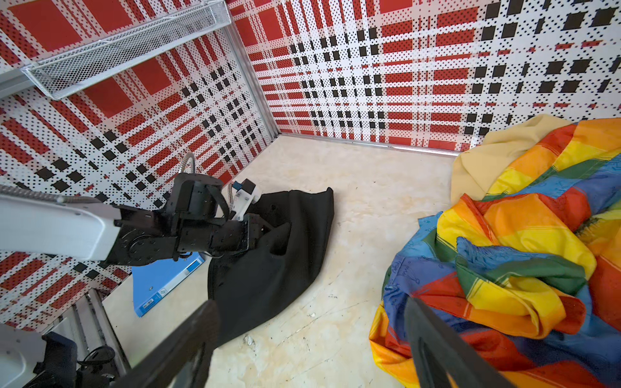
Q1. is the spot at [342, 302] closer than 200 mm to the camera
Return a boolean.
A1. False

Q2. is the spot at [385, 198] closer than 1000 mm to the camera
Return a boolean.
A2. True

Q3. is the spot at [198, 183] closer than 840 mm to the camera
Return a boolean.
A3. True

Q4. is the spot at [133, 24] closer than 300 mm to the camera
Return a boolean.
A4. False

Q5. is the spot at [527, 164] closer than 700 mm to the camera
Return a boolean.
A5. True

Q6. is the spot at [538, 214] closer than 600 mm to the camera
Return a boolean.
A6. True

